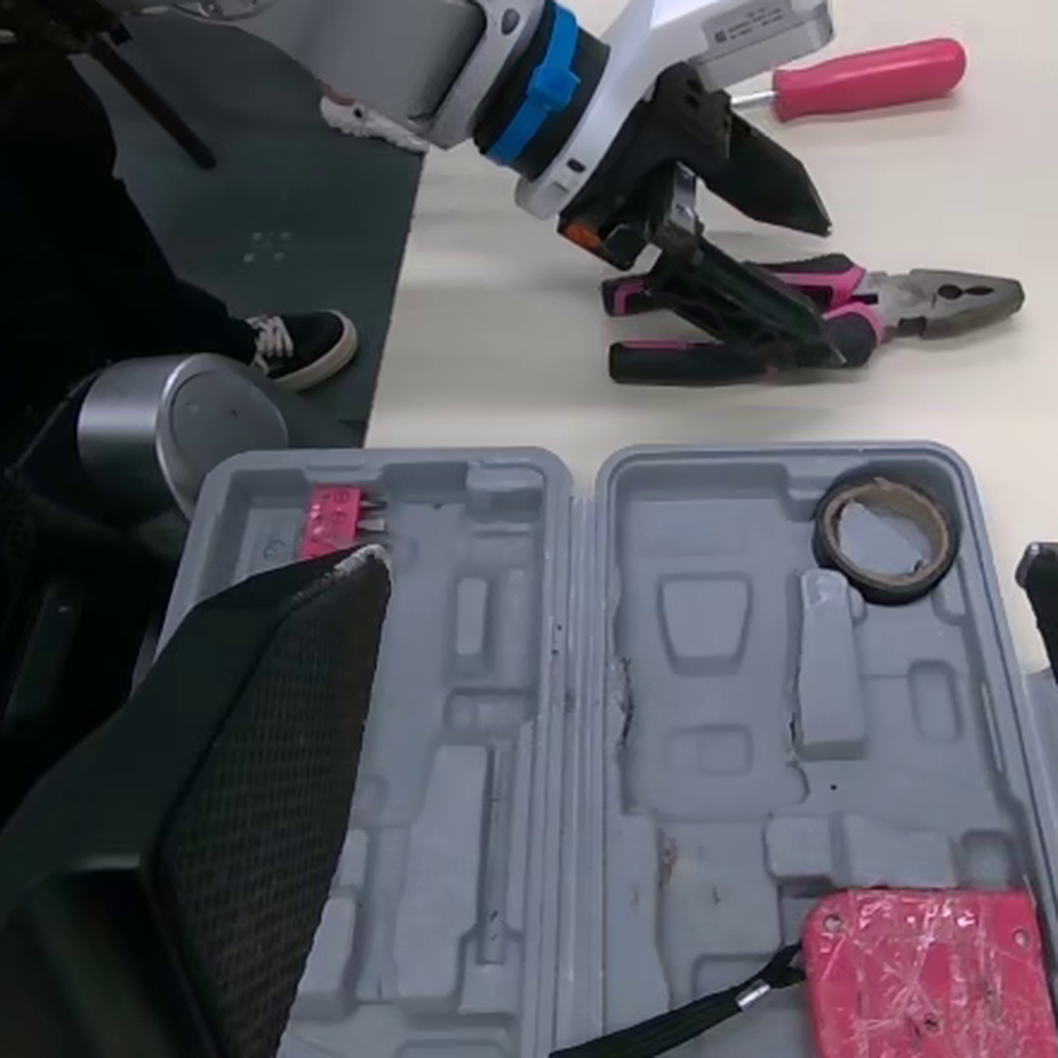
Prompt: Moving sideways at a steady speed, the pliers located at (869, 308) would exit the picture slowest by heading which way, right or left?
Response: left

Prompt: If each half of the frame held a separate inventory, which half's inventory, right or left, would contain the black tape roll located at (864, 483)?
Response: right

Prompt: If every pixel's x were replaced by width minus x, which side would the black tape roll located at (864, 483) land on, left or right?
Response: left

